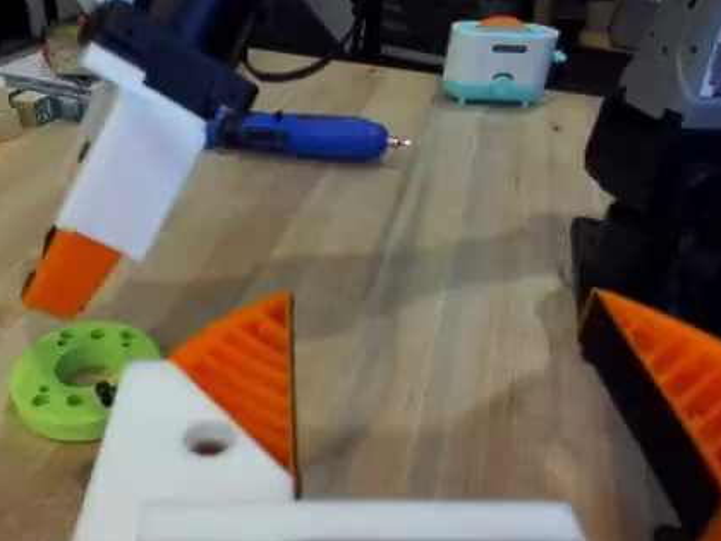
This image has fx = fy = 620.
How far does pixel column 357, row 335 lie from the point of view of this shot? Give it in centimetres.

44cm.

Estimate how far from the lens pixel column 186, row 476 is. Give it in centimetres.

12cm.

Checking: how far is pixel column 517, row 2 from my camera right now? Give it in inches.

72in.

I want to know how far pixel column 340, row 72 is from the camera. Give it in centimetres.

92cm.

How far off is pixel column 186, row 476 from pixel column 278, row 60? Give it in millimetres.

903mm.

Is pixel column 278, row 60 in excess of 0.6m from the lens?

Yes.

